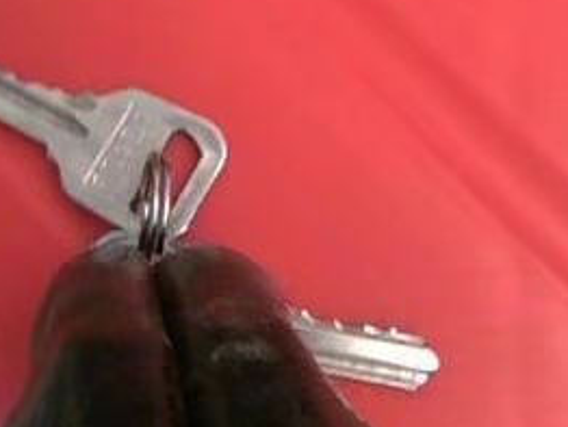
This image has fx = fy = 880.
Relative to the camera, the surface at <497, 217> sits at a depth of 128 mm.
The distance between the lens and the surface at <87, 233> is 120 mm.
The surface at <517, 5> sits 135 mm from the camera.
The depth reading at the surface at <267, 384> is 66 mm.
